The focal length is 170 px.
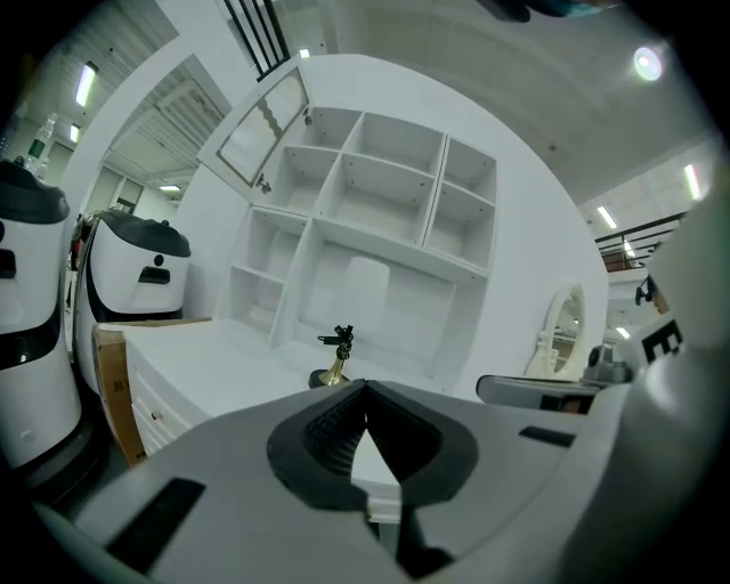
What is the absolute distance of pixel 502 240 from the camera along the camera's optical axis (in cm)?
82.8

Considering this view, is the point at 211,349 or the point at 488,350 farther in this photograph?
the point at 488,350

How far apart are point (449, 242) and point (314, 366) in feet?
2.817

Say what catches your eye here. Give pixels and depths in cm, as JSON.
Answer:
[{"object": "lamp", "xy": [335, 373], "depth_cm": 47.3}]

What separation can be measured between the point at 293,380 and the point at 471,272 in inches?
27.99

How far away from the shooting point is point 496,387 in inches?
4.76

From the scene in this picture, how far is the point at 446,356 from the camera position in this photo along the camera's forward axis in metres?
0.707

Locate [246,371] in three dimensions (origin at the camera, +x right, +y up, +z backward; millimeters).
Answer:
(-325, -214, -398)

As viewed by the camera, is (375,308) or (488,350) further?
(488,350)

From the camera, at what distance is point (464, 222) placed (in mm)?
799

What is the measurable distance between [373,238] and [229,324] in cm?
71.0

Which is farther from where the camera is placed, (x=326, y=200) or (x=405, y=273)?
(x=405, y=273)

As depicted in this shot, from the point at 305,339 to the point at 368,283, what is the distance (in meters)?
0.545

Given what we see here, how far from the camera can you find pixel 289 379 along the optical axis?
0.449 m

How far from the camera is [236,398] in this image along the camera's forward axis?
287mm

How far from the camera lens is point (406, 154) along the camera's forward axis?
2.670ft

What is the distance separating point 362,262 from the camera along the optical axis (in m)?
0.433

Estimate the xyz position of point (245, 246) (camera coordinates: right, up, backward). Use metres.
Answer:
(-0.508, 0.200, -0.637)
